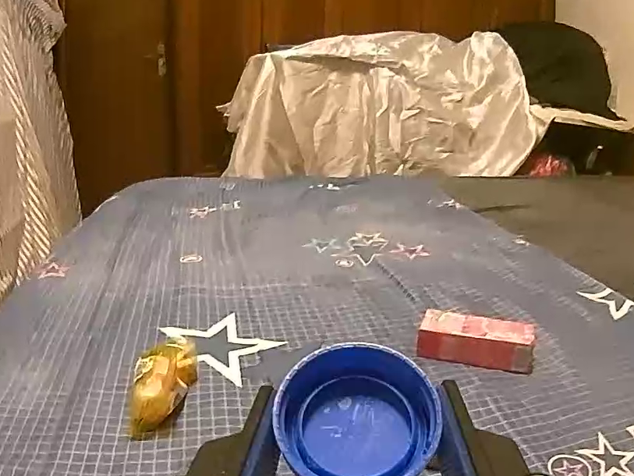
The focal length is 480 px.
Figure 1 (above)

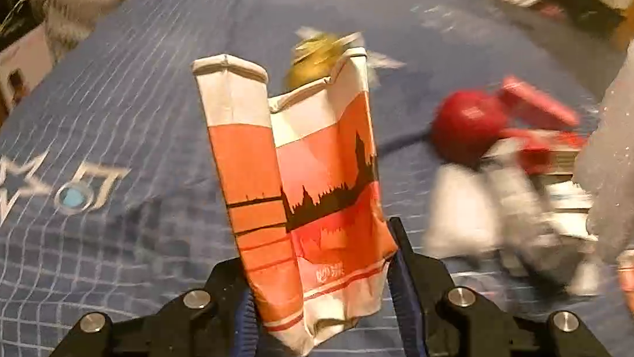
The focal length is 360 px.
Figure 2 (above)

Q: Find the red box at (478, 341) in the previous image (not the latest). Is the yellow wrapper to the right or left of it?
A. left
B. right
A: A
